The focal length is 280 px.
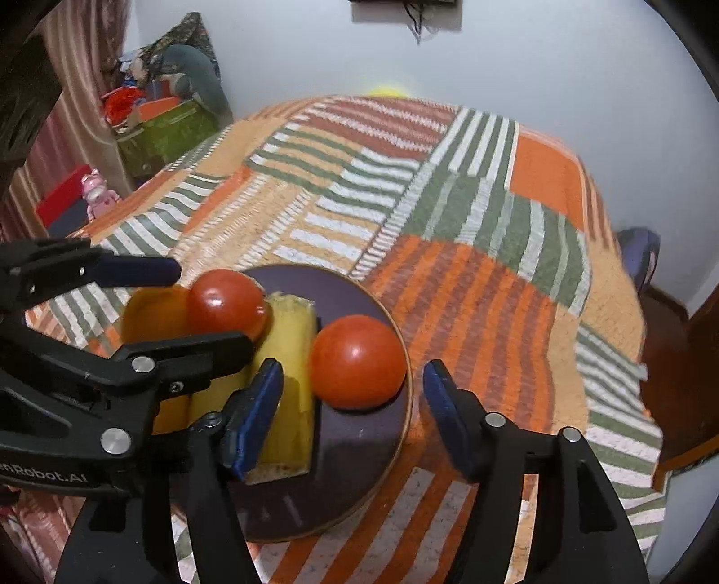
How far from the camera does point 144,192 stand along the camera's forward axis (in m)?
0.335

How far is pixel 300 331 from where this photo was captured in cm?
15.5

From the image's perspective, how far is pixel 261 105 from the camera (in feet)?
3.592

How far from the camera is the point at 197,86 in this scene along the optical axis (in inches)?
36.60

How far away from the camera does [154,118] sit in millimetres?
848

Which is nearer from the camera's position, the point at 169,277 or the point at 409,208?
the point at 169,277

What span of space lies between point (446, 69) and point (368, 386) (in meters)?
1.124

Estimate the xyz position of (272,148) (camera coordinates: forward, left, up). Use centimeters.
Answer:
(30.9, 10.0, 19.1)

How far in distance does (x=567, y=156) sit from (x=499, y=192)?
23.0cm

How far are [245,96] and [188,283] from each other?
1.380 m

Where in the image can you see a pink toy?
(96, 197)

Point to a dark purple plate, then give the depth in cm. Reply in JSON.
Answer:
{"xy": [341, 467], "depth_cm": 12.4}

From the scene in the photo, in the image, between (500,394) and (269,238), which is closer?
(500,394)

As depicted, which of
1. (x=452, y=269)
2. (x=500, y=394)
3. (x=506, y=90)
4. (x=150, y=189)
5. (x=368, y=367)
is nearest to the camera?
(x=368, y=367)

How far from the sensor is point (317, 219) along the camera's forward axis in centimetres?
26.9

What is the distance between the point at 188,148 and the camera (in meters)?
1.114

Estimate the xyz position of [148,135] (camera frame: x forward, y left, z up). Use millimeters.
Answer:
(872, 955, 764)

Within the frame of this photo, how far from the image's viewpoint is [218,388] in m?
0.136

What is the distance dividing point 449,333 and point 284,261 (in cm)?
15.3
